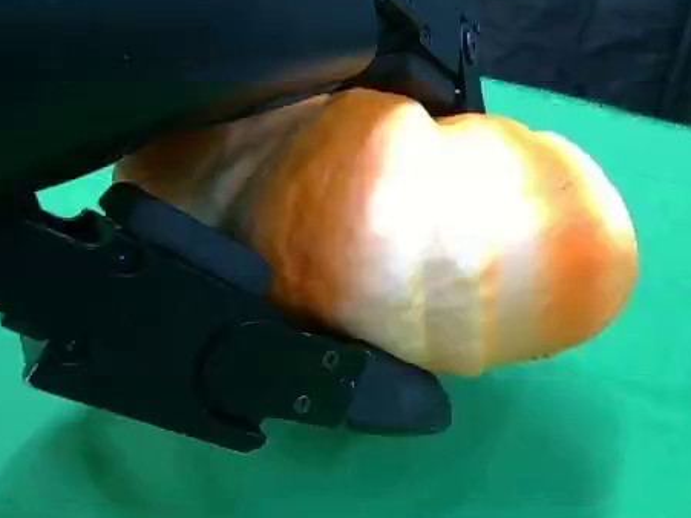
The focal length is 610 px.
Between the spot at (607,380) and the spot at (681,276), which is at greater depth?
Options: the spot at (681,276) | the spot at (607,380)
the spot at (681,276)
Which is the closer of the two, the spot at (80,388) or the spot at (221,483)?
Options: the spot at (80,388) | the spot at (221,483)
the spot at (80,388)
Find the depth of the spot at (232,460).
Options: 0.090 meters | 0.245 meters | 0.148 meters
0.148 meters
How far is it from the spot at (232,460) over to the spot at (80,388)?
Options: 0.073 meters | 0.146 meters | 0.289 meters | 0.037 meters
0.073 meters
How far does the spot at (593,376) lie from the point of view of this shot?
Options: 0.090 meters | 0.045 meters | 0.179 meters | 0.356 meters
0.179 meters
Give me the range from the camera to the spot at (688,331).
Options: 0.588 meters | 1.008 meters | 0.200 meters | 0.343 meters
0.200 meters
